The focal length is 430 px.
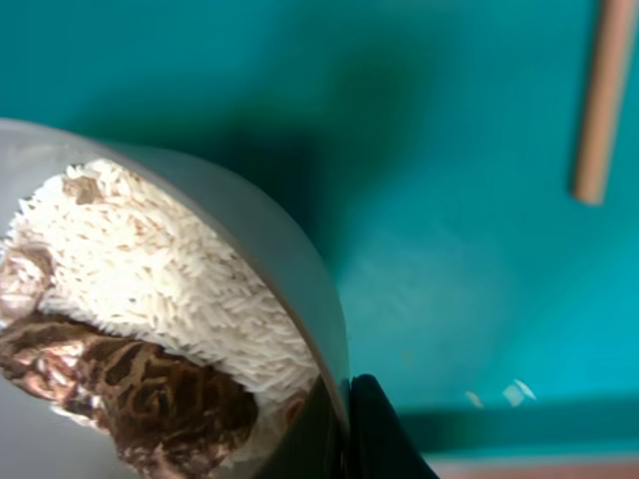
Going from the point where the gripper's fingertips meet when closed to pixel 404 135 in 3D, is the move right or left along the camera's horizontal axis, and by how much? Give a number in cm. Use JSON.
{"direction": "right", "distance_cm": 1.9}

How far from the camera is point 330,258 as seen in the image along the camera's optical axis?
0.471ft

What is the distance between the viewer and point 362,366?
6.29 inches

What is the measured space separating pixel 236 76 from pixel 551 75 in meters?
0.087

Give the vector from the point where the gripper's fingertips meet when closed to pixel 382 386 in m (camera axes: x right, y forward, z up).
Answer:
(0.019, 0.067, -0.022)

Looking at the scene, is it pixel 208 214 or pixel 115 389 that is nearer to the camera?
pixel 208 214

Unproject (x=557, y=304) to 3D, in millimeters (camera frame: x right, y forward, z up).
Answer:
(80, 139, -22)

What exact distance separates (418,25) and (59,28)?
101 millimetres

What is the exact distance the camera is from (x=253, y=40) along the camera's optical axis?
0.120 metres

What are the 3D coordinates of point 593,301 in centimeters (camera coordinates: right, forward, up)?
(9.1, 13.7, -2.1)

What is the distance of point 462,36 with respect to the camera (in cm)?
11.2

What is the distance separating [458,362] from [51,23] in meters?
0.167

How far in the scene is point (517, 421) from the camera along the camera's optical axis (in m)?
0.158

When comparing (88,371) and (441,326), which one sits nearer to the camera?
(88,371)

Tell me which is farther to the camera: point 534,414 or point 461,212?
point 534,414

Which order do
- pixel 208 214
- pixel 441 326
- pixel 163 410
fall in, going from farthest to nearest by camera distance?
pixel 441 326 → pixel 163 410 → pixel 208 214

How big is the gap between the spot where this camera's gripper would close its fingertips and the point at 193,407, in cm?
4.8

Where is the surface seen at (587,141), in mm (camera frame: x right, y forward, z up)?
(76, 117, 28)

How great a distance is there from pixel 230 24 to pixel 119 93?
0.040 metres

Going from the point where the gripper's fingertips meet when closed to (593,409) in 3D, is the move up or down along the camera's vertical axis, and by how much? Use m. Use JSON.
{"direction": "down", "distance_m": 0.029}

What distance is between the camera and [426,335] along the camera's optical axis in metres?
0.151

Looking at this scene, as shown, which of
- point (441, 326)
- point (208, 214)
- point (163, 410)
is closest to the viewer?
point (208, 214)

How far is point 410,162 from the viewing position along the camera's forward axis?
0.127 metres

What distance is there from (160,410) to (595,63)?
0.150 meters

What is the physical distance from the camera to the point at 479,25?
111 millimetres

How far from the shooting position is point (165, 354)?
0.123 m

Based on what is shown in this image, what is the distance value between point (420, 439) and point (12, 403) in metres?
0.136
